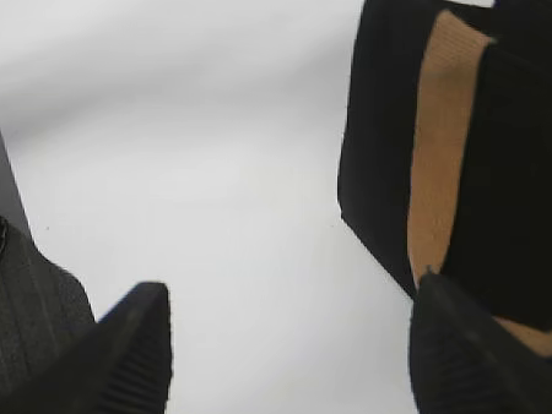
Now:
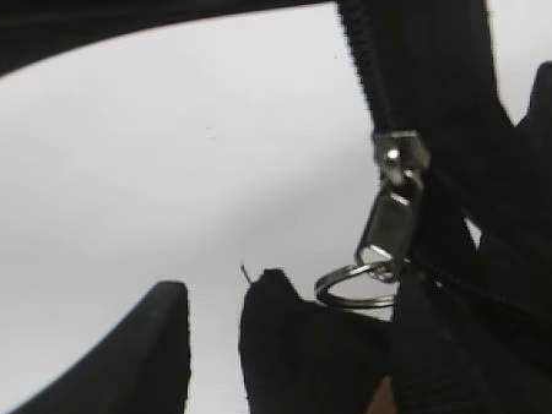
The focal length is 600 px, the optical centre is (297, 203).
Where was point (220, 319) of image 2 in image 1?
[301, 132]
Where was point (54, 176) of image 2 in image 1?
[165, 56]
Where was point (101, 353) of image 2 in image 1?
on the gripper
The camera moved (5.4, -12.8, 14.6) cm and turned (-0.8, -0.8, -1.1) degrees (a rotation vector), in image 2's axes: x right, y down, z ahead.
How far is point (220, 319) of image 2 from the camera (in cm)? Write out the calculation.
Match in image 1: (301, 132)
Lens distortion: small
Corrected for the turn = (301, 132) rotated by (0.8, 0.8, 1.1) degrees = (311, 124)
Shift in y = 124 - 319 = -195 px
Pixels from centre = 124 - 203 = -79 px
Depth = (focal length * move down - pixels from centre * move ahead) / shift = (600 * (-12.8) - (-79) * 14.6) / (-195) = (-7680 - (-1153.4)) / (-195) = -6526.6 / (-195) = 33.5 cm
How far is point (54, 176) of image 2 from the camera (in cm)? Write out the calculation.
Match in image 1: (165, 56)
Lens distortion: small
Corrected for the turn = (165, 56) rotated by (0.8, 0.8, 1.1) degrees = (176, 45)
Shift in y = 45 - 176 = -131 px
Pixels from centre = 45 - 203 = -158 px
Depth = (focal length * move down - pixels from centre * move ahead) / shift = (600 * (-12.8) - (-158) * 14.6) / (-131) = (-7680 - (-2306.8)) / (-131) = -5373.2 / (-131) = 41.0 cm
